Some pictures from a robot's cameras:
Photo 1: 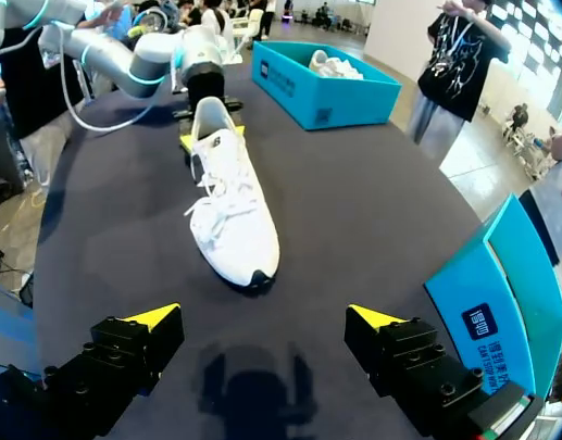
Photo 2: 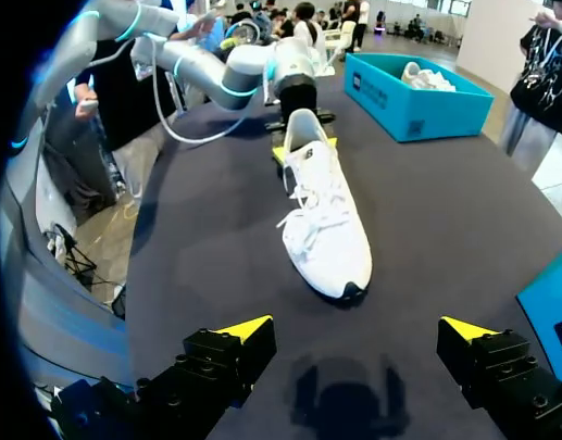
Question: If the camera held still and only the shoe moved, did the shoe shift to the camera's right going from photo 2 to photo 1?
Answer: no

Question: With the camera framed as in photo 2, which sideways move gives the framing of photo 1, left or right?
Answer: right

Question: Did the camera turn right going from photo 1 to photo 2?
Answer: no

